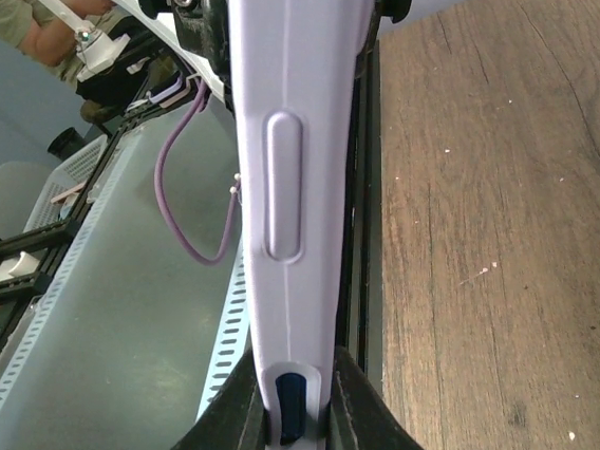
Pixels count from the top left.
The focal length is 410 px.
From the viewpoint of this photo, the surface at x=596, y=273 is 29 centimeters away.
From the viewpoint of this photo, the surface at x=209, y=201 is 57 centimeters away.
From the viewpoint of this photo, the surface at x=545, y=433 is 25 centimeters away.
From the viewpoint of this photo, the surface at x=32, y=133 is 291 centimeters away.
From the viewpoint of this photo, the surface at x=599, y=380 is 25 centimeters away.
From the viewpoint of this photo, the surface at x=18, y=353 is 58 centimeters away.
